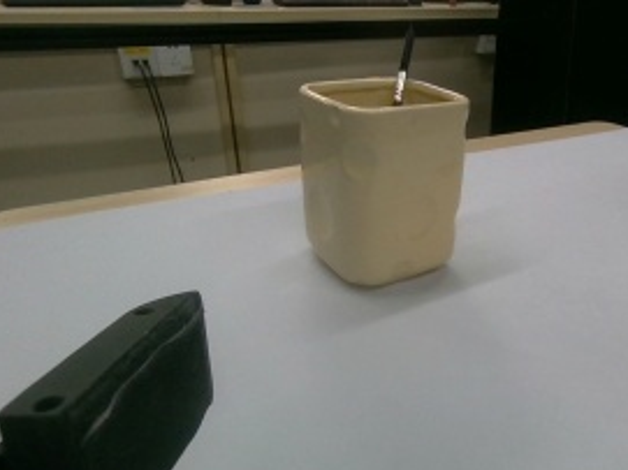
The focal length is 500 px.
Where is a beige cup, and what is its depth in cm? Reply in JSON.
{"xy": [381, 149], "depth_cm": 25.9}
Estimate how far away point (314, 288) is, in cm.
31.2
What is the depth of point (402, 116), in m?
0.257
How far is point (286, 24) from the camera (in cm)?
106.5
